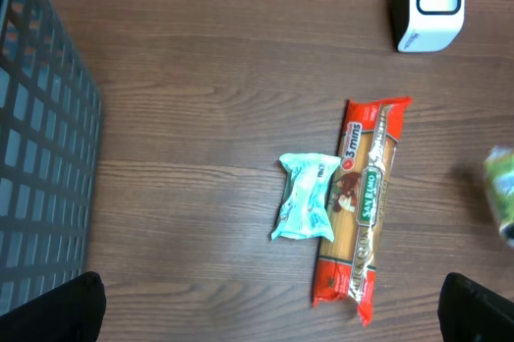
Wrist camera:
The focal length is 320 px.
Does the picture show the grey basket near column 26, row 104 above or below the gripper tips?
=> above
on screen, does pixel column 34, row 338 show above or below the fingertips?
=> below
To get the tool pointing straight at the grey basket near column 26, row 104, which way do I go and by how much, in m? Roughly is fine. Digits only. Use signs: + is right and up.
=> [-0.19, +0.01]
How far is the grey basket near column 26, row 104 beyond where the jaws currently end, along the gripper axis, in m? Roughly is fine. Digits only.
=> 0.18
